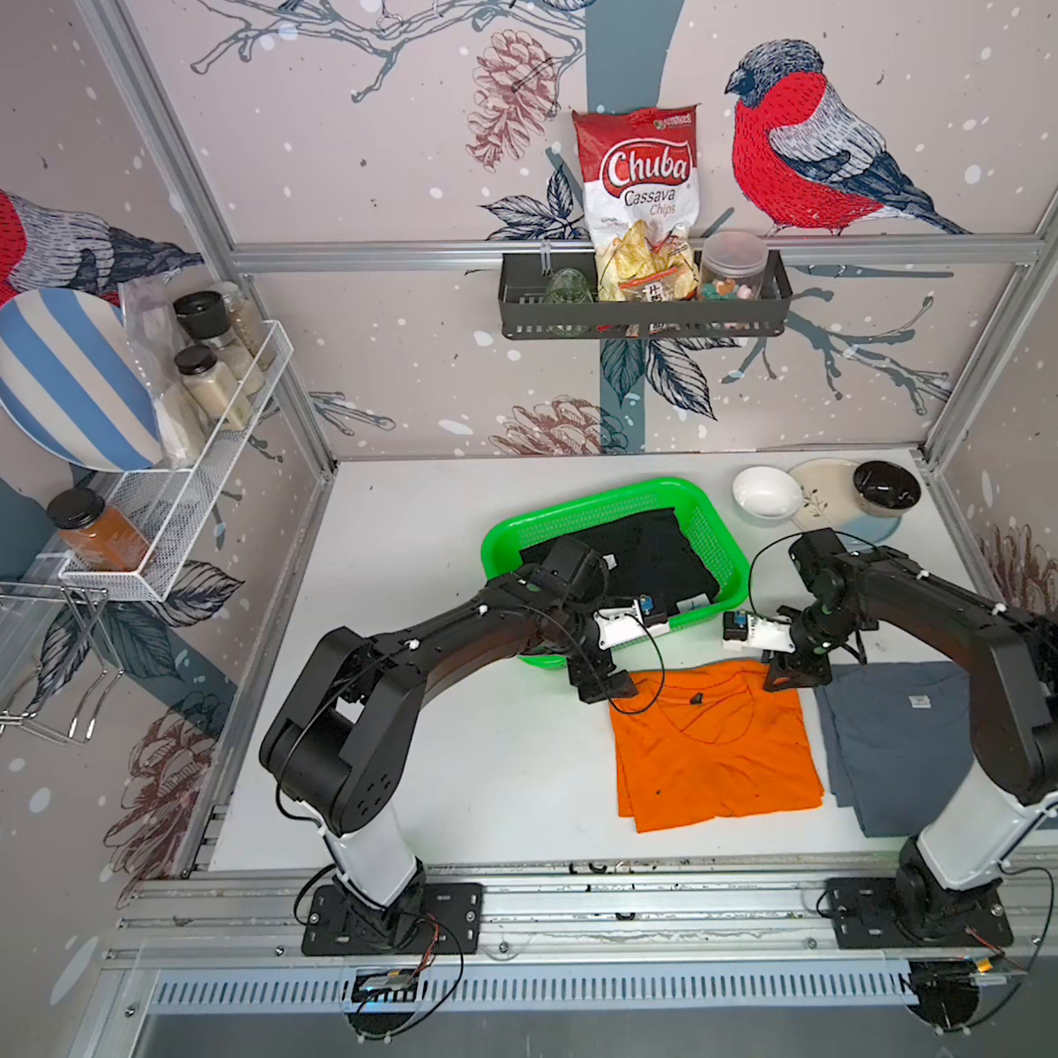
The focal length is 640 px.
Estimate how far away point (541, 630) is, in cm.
67.3
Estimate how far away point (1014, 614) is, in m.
0.534
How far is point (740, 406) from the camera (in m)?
1.229
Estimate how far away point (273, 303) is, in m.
1.017
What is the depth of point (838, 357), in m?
1.158
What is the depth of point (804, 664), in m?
0.816
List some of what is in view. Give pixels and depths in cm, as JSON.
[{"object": "red cassava chips bag", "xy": [645, 249], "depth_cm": 84.0}, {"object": "white small bowl", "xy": [767, 492], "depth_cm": 113.0}, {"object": "green glass object", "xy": [569, 283], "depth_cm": 91.6}, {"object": "clear plastic jar", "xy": [734, 259], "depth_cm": 83.9}, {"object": "black bowl", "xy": [882, 488], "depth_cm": 113.0}]
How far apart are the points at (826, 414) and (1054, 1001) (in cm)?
91.0
